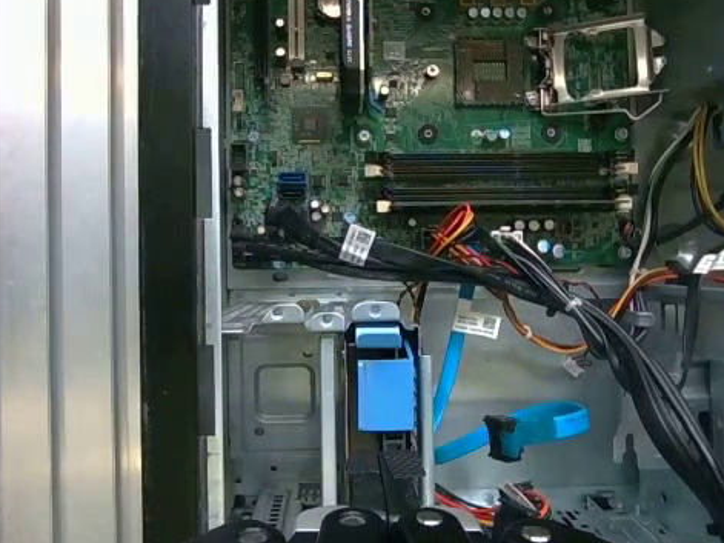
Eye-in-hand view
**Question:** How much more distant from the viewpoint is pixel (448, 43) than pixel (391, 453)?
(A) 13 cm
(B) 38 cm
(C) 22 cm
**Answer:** (A)

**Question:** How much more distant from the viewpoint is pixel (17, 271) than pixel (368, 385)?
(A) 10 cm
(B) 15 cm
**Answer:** (B)

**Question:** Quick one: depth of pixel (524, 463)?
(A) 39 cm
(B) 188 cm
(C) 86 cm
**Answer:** (A)

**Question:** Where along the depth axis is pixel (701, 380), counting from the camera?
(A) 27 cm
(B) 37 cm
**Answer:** (B)

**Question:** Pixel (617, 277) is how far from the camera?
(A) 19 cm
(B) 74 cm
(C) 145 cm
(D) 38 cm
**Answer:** (D)

